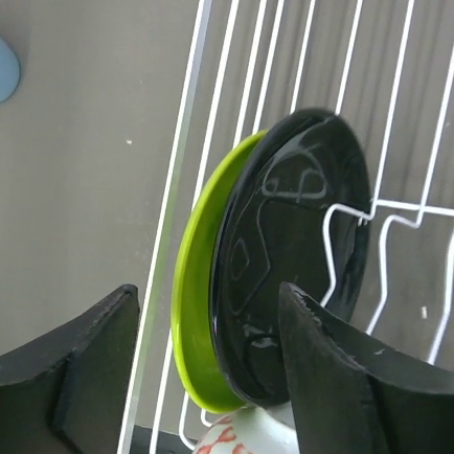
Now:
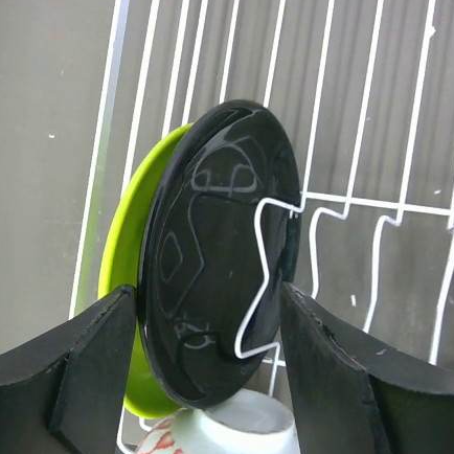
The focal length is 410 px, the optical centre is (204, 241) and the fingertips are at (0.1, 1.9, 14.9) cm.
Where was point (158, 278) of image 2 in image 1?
[228, 280]
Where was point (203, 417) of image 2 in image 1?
[264, 416]
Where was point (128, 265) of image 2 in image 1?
[200, 266]
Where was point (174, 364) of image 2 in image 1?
[240, 362]
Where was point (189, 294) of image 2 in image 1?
[254, 296]
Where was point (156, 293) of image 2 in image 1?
[225, 293]
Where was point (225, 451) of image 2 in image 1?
[285, 450]
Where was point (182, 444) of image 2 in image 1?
[243, 439]
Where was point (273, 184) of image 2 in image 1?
[343, 191]
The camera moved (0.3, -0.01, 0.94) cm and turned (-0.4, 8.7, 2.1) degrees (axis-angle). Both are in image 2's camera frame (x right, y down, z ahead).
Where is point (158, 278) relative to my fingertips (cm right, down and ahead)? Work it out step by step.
In image 1: (228, 280)
Lens distortion: small
Without the rotation = (228, 280) rotated by (0.4, -8.7, -2.1) degrees = (167, 277)
Shift in x = 167 - 158 = 9 px, too small to triangulate
Estimated depth ≈ 15.5 cm
Right of the camera = (x - centre x) * depth / focal length = (158 - 204) * 15.5 / 410 = -1.7 cm
Down from the camera = (y - centre y) * depth / focal length = (278 - 241) * 15.5 / 410 = 1.4 cm
From the fingertips = (right, down, depth) - fingertips = (-1.7, 1.4, 15.5) - (0.1, 1.9, 14.9) = (-1.8, -0.5, 0.6) cm
Is that point where the fingertips would close? maybe
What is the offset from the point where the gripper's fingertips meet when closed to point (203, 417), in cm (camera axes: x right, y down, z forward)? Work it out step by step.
In image 1: (264, 416)
Lens distortion: small
Without the rotation = (264, 416) rotated by (0.4, -8.7, -2.1) degrees = (207, 409)
Shift in y = 409 - 417 = -8 px, too small to triangulate
Estimated depth ≈ 19.3 cm
Right of the camera = (x - centre x) * depth / focal length = (203 - 204) * 19.3 / 410 = 0.0 cm
Down from the camera = (y - centre y) * depth / focal length = (417 - 241) * 19.3 / 410 = 8.3 cm
From the fingertips = (right, down, depth) - fingertips = (0.0, 8.3, 19.3) - (0.1, 1.9, 14.9) = (-0.1, 6.4, 4.4) cm
Is that point where the fingertips would close? no
